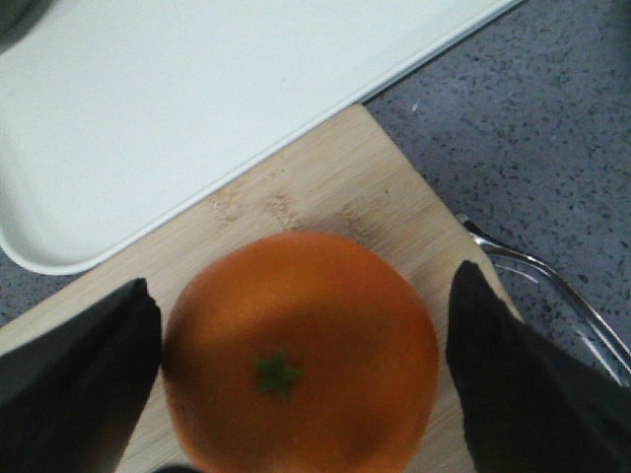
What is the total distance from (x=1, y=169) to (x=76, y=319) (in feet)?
0.544

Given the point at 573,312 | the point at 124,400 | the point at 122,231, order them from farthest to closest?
the point at 122,231 > the point at 573,312 > the point at 124,400

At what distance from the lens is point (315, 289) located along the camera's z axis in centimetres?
11.5

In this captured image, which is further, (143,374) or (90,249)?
(90,249)

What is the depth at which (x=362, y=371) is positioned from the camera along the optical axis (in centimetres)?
10.7

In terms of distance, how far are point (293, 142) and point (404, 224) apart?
0.177ft

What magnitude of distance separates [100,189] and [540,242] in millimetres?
179

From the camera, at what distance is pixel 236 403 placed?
0.351 feet

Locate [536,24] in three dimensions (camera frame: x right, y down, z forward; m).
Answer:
(0.096, -0.083, 0.213)

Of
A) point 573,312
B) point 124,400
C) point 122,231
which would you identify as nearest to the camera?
point 124,400

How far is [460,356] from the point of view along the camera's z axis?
0.354ft

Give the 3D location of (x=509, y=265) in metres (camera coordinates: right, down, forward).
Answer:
(0.071, 0.019, 0.178)

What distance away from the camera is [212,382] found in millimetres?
110

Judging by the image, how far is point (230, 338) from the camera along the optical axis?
0.111 meters

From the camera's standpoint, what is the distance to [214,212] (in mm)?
184

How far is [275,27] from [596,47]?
5.50 inches

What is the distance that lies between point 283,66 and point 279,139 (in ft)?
0.130

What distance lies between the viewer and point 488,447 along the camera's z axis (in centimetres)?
9.3

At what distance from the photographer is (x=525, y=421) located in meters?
0.082

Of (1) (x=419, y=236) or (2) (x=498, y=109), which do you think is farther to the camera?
(2) (x=498, y=109)

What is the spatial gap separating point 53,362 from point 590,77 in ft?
0.705

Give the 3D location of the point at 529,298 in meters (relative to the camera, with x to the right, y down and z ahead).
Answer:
(0.076, 0.030, 0.173)

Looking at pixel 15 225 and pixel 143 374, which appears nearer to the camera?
pixel 143 374
